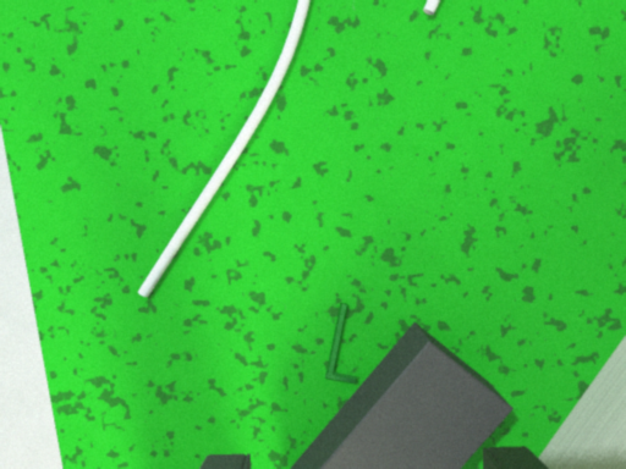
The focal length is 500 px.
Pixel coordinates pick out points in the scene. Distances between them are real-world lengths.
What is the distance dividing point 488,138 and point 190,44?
0.524ft

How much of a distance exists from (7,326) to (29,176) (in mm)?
875

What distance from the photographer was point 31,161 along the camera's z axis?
0.840 feet

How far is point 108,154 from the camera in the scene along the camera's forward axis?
10.07 inches

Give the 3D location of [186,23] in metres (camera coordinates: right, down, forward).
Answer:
(-0.064, -0.106, 0.250)

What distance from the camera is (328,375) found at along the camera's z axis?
26.3 centimetres

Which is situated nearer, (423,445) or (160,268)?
(423,445)

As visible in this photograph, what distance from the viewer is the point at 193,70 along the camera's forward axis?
252 mm

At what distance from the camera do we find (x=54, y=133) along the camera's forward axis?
25.5 cm

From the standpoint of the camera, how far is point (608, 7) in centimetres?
24.9

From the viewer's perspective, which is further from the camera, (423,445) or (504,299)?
(504,299)

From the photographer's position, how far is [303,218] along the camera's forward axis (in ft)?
0.849

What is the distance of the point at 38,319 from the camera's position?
0.264 meters

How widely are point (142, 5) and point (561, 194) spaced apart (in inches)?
9.27

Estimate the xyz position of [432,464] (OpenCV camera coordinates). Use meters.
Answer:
(0.056, 0.109, 0.234)

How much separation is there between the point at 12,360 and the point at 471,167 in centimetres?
103.1
